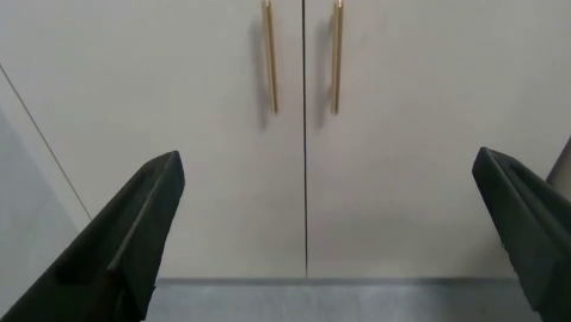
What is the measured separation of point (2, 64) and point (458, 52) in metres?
0.601

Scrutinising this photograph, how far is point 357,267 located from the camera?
83.0cm

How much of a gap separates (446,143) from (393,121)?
0.320ft

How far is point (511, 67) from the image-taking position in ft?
1.655

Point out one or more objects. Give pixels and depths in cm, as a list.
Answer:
- cabinet doors [424,140]: 59.3 cm

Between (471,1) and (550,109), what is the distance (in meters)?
0.220

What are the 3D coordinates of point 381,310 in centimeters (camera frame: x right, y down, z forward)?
(22.9, 35.6, 90.1)

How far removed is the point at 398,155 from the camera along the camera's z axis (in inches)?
24.15

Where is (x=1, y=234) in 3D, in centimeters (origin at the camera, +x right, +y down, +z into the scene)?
(-42.6, 11.0, 59.2)

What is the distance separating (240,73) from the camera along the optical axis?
20.82 inches

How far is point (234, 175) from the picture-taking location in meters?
0.658

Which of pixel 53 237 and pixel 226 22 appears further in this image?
pixel 53 237

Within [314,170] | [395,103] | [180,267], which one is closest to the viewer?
[395,103]

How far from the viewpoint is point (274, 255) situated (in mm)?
810

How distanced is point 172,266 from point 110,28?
52.5cm

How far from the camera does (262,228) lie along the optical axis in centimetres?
75.0

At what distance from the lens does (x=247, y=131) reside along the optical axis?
59.4 centimetres

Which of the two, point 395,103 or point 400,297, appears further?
point 400,297
